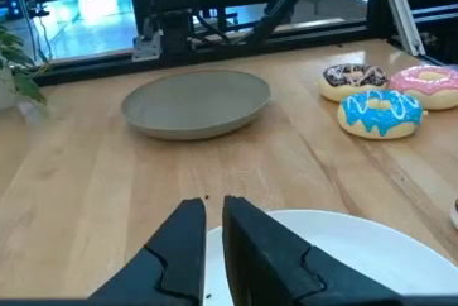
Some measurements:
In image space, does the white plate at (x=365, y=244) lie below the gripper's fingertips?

yes

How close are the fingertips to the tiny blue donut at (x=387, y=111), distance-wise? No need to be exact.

roughly 37 cm

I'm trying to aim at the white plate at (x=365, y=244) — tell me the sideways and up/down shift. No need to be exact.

right 12 cm / down 11 cm

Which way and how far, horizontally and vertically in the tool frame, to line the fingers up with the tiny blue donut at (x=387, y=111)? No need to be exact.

right 21 cm / down 6 cm

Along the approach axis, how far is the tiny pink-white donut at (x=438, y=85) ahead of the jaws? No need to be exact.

roughly 34 cm

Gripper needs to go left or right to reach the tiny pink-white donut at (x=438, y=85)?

right

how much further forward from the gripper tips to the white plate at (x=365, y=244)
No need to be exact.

roughly 14 cm

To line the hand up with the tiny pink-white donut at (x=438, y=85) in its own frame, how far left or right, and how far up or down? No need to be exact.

right 28 cm / down 4 cm

